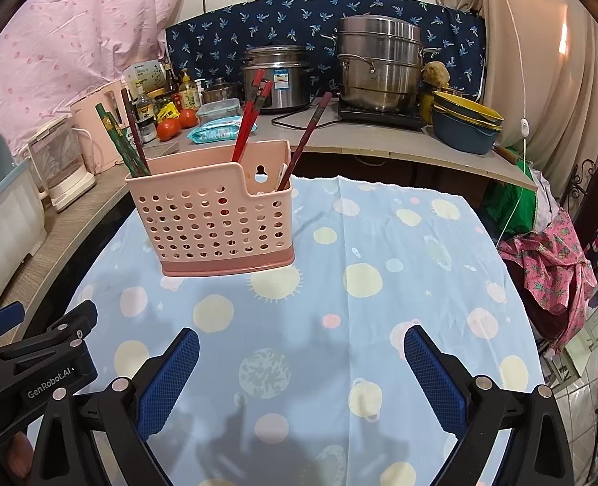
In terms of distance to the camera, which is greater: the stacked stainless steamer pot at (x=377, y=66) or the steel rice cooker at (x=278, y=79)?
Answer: The steel rice cooker
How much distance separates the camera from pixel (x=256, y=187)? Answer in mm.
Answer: 319 mm
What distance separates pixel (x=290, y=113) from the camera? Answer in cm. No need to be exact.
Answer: 81 cm
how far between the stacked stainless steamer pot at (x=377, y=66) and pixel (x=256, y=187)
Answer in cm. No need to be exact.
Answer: 58 cm
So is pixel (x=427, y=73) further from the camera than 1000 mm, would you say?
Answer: Nope
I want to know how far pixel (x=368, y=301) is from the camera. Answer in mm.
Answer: 281 mm
